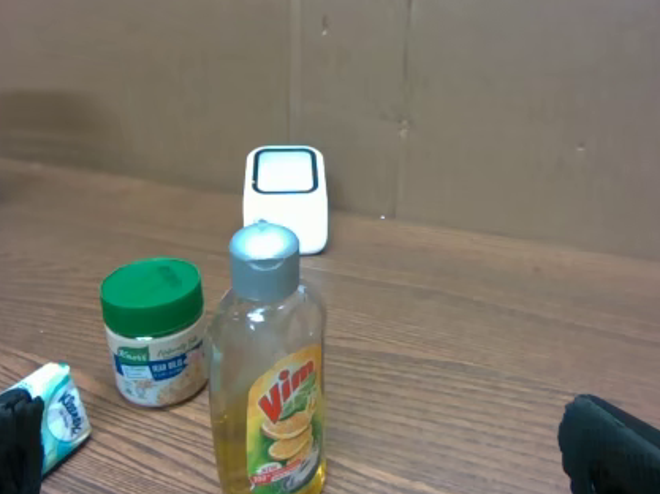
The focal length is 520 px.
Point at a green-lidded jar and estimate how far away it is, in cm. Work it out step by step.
Pixel: (151, 290)
Endpoints: (146, 260), (167, 404)
Size in the image = √((167 - 146)² + (404 - 260)²) = 146 px
Actual size ≈ 10.0 cm
Distance from the camera = focal length · actual size / size in the image = 520 · 10.0 / 146 = 35.6 cm
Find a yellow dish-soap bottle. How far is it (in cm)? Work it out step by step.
Pixel: (266, 328)
Endpoints: (209, 368), (322, 368)
Size in the image = 322 - 209 = 113 px
Actual size ≈ 5.3 cm
Distance from the camera = focal length · actual size / size in the image = 520 · 5.3 / 113 = 24.4 cm
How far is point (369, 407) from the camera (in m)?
0.356
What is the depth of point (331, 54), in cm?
61.0
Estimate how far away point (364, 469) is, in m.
0.309
